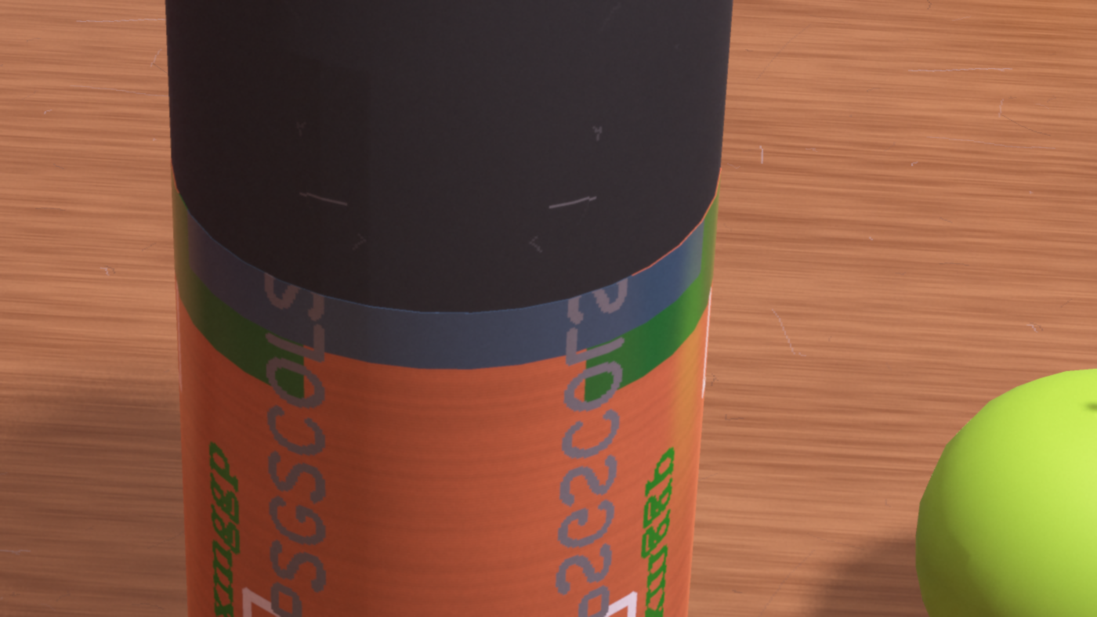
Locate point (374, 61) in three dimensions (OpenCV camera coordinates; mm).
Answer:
(-21, -31, 421)

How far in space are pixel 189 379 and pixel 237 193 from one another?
44 millimetres

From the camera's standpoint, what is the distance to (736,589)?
2.064ft

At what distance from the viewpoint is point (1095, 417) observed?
57.8 centimetres

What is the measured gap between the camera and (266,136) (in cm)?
43.4

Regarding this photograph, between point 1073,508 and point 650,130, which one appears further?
point 1073,508

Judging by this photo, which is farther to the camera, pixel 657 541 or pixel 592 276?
pixel 657 541

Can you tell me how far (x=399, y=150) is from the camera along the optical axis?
0.427 metres

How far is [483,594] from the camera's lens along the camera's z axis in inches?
18.52

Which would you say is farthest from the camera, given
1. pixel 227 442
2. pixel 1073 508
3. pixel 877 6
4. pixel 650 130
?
pixel 877 6

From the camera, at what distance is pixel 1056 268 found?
2.352 ft

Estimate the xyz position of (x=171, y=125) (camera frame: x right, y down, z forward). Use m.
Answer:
(-0.051, -0.025, 0.461)

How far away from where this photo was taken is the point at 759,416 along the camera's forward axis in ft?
2.205

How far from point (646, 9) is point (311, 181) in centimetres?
4.8

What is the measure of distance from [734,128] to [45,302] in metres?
0.161

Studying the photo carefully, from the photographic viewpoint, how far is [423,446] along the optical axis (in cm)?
45.4

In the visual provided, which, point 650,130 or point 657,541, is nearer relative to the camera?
point 650,130

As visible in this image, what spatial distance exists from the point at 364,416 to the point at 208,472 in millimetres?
37

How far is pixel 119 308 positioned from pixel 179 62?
0.253m

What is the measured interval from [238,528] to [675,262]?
7.4cm

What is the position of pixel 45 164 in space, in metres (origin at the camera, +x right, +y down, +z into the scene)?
(-0.109, -0.031, 0.736)

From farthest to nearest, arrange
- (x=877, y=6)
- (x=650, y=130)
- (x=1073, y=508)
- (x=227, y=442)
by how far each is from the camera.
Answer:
(x=877, y=6) > (x=1073, y=508) > (x=227, y=442) > (x=650, y=130)

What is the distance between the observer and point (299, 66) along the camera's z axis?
42.5 cm
